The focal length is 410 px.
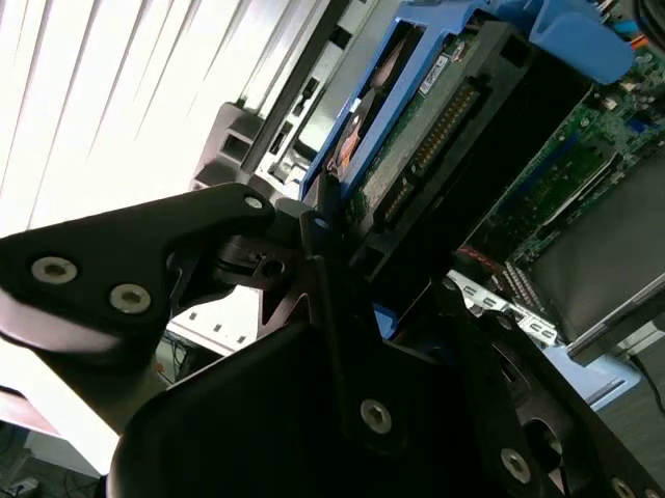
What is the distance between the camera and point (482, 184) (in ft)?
0.37

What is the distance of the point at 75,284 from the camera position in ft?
0.22

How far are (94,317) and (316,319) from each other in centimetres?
4.0

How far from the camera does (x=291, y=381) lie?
73mm

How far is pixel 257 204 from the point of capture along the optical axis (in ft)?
0.37

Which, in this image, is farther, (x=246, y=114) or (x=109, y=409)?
(x=246, y=114)

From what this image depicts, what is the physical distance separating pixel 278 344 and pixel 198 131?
1.403ft

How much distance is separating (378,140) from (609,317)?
0.33m

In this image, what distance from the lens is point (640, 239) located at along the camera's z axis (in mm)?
380

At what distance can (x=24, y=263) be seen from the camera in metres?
0.07

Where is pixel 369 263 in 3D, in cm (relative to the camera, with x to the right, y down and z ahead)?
(1.1, 0.5, 12.5)

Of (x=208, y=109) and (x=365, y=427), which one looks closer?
(x=365, y=427)

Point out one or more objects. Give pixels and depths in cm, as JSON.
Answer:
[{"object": "disk", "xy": [416, 115], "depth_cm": 12.4}]

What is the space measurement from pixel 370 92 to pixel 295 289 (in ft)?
0.38

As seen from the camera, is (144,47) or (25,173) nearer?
(144,47)

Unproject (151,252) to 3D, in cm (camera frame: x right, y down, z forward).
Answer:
(-3.6, 0.1, 8.1)

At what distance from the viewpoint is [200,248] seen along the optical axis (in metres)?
0.10

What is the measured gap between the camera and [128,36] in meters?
0.41
